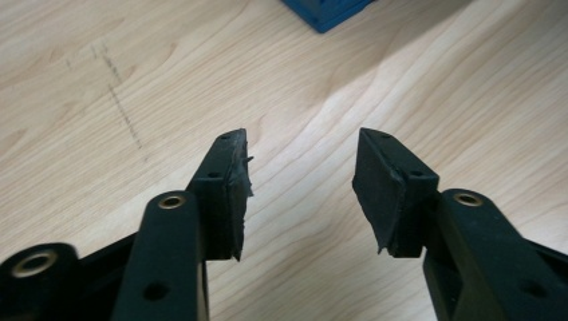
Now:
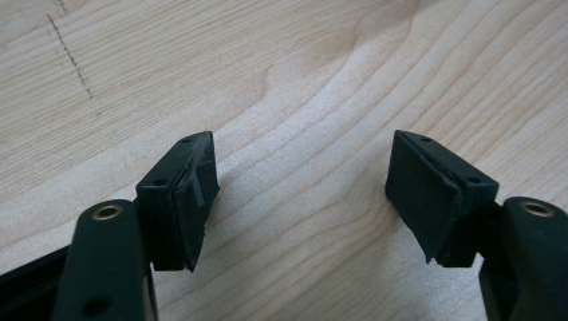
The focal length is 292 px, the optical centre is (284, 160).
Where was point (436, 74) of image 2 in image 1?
[393, 113]
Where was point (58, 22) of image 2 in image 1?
[115, 89]
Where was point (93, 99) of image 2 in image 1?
[141, 148]
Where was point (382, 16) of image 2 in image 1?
[353, 65]
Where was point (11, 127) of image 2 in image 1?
[92, 171]
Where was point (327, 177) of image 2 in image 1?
[302, 201]
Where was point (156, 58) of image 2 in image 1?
[182, 113]
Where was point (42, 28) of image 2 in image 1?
[105, 96]
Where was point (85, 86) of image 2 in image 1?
[135, 138]
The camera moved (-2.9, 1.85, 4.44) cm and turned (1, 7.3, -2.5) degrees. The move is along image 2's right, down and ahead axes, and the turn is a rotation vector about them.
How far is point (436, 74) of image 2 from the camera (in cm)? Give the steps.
Match in image 1: (393, 113)
Lens distortion: small
With the camera's turn undone = (393, 113) rotated by (-1, -7.3, 2.5) degrees = (354, 124)
Disparity in x = 354 - 436 = -82 px
Pixels from centre = 354 - 284 = 70 px
Depth = (focal length * move right - pixels from centre * move ahead) / disparity = (292 * (-2.9) - 70 * 4.44) / (-82) = (-846.8 - 310.8) / (-82) = -1157.6 / (-82) = 14.1 cm
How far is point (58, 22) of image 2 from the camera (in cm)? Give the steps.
Match in image 1: (115, 89)
Lens distortion: small
With the camera's turn undone = (115, 89) rotated by (-1, -7.3, 2.5) degrees = (66, 80)
Disparity in y = 80 - 22 = 58 px
Pixels from centre = 80 - 160 = -80 px
Depth = (focal length * move down - pixels from centre * move ahead) / disparity = (292 * 1.85 - (-80) * 4.44) / 58 = (540.2 - (-355.2)) / 58 = 895.4 / 58 = 15.4 cm
